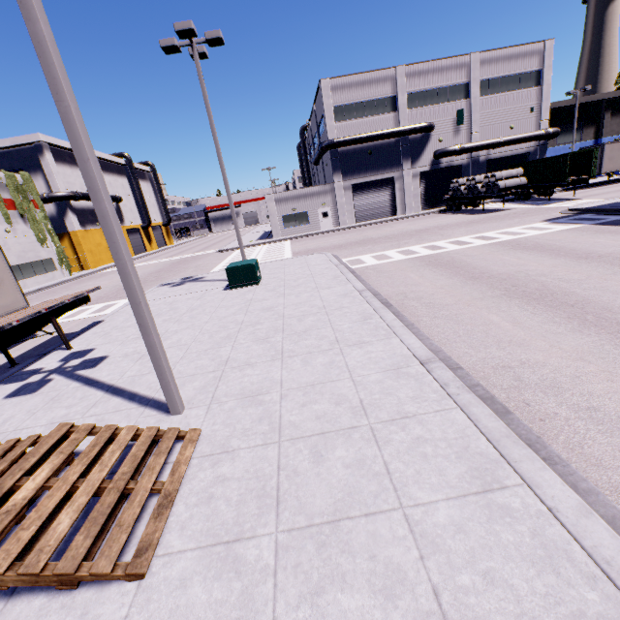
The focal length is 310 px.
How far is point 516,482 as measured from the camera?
3086 mm

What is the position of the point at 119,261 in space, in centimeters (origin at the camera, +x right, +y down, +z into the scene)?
(-271, -70, 441)

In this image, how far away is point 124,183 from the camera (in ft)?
176

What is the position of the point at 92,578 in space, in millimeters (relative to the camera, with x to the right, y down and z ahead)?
(-1948, 2408, 2777)

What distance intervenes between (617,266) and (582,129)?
53.9 meters

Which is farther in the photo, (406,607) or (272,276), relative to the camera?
(272,276)

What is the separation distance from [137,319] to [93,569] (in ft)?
9.77

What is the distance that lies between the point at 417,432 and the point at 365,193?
36.1 m

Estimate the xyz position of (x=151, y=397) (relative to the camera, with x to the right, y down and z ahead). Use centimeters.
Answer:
(-306, 169, 598)

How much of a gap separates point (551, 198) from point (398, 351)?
3335 cm

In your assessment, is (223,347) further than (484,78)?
No

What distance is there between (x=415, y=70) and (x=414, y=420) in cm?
4023

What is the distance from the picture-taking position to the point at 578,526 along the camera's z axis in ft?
8.55

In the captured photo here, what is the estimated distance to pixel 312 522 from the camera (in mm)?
3061

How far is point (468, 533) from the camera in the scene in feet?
8.94

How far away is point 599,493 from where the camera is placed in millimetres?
3043

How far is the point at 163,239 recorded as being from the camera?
6600 centimetres

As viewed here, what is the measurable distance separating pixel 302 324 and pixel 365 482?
17.1 feet

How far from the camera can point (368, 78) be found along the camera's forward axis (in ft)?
107

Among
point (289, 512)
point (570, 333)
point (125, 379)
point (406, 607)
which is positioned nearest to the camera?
point (406, 607)

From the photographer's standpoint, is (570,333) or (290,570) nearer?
(290,570)

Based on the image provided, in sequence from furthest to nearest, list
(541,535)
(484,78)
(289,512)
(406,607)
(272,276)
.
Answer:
(484,78), (272,276), (289,512), (541,535), (406,607)

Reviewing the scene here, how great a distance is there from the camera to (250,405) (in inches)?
202
